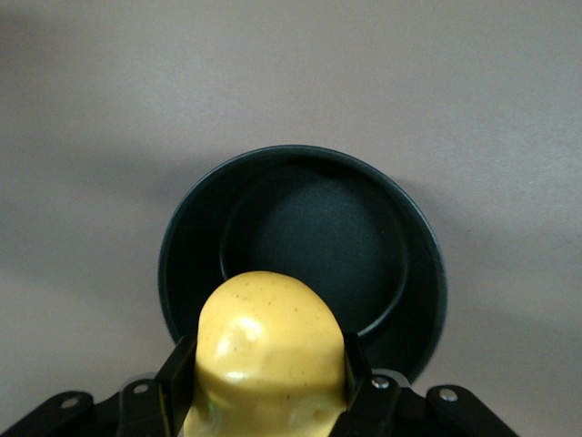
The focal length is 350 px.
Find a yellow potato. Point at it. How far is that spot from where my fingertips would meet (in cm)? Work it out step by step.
Where the fingertips would meet: pixel (270, 348), depth ≈ 16.4 cm
Yellow potato: pixel (269, 370), depth ≈ 12.0 cm
Ahead = object depth - fingertip depth = 12.0 - 16.4 = -4.4 cm
Right of the fingertips ≈ 0.3 cm
Down from the fingertips ≈ -0.8 cm
Distance = sqrt(ahead^2 + right^2 + down^2) = sqrt((-4.4)^2 + 0.3^2 + (-0.8)^2) = 4.5 cm
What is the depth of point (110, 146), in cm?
30.2
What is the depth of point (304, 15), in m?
0.258
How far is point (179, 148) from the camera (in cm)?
29.0
